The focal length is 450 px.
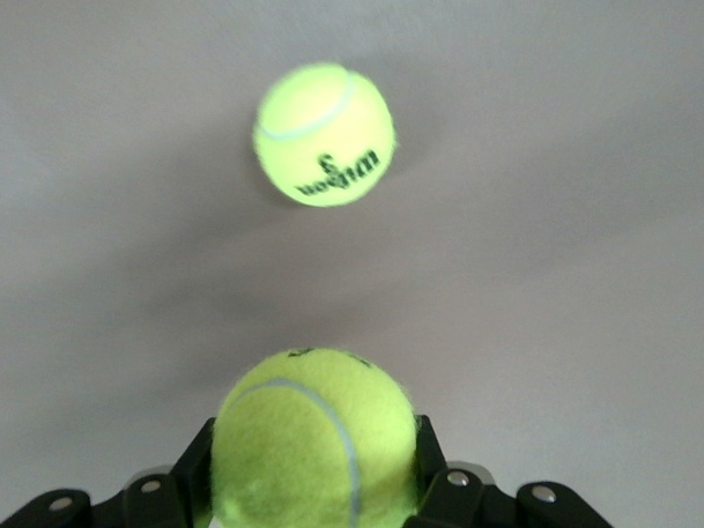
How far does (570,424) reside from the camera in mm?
354

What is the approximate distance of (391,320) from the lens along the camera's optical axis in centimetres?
30.3

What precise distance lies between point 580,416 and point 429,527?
32.0 centimetres

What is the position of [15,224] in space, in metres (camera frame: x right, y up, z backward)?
(-0.198, 0.023, -0.259)

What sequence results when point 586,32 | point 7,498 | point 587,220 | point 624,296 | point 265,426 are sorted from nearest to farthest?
point 265,426
point 586,32
point 587,220
point 624,296
point 7,498

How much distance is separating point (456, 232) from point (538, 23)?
12.1cm

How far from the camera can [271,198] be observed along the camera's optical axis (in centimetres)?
26.4

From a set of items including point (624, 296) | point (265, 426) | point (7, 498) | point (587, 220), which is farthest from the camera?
point (7, 498)

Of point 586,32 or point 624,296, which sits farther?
point 624,296

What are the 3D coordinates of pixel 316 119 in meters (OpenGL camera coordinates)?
(-0.016, 0.063, -0.195)

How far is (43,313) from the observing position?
282mm

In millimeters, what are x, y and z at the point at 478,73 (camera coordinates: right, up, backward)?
(68, 104, -245)

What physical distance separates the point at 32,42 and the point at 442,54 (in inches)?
8.23

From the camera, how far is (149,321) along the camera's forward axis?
290mm

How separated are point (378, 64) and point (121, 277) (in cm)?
19.9

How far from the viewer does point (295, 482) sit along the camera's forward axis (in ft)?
0.35

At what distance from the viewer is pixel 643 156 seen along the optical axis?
0.27 m

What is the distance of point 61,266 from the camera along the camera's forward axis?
27.1 cm

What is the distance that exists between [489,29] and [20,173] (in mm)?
269

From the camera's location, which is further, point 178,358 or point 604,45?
point 178,358

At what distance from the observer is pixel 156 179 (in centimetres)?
25.4

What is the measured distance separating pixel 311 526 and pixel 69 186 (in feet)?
0.78

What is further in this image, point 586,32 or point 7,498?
point 7,498
